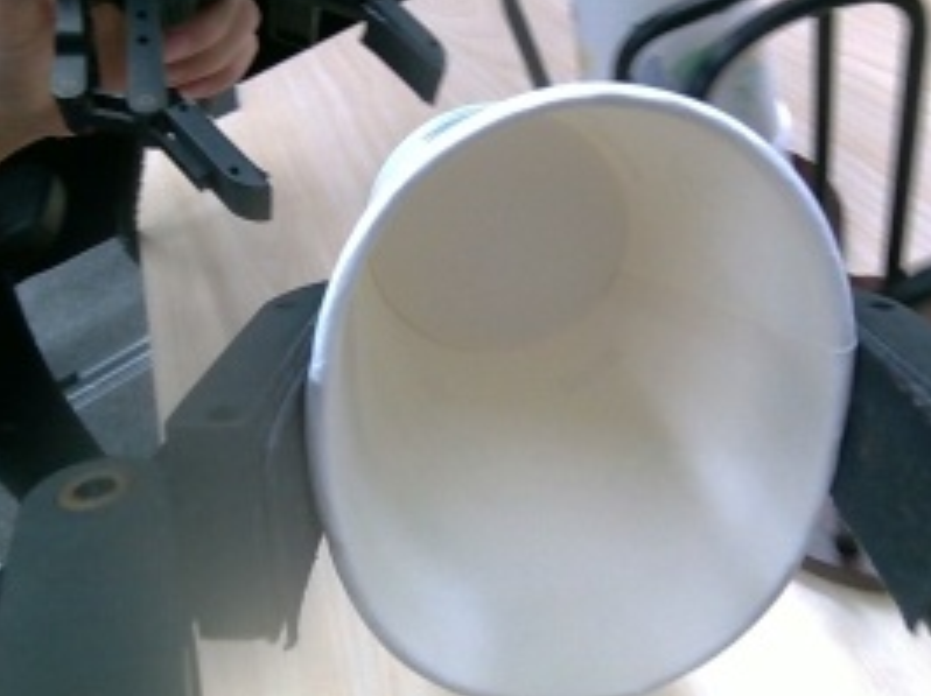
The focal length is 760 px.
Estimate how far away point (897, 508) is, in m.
0.081
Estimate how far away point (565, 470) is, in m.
0.120
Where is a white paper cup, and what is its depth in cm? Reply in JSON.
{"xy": [579, 365], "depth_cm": 14.6}
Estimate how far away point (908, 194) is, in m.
0.225
